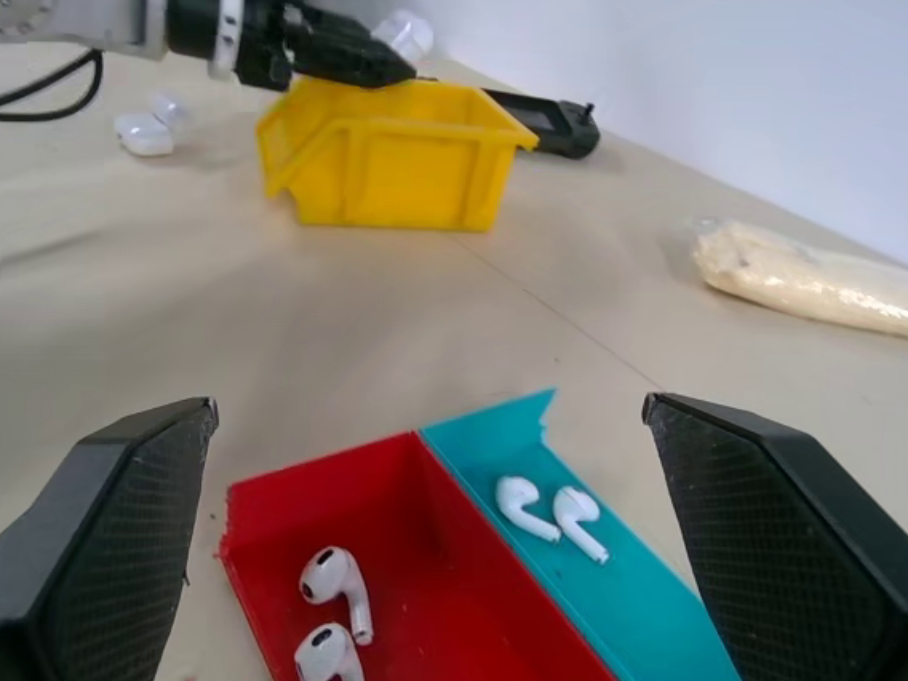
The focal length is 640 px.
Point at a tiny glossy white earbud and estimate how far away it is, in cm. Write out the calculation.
Position in the image: (515, 494)
Edges: (506, 477), (538, 536)
Apparent size = √((538 - 506)² + (536 - 477)²) = 67 px
Physical size ≈ 2.7 cm
Depth = focal length · physical size / apparent size = 640 · 2.7 / 67 = 25.8 cm
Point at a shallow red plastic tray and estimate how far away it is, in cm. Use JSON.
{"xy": [477, 664], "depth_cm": 21.1}
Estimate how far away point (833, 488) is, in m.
0.067
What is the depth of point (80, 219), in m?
0.394
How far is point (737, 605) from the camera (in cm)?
7.7
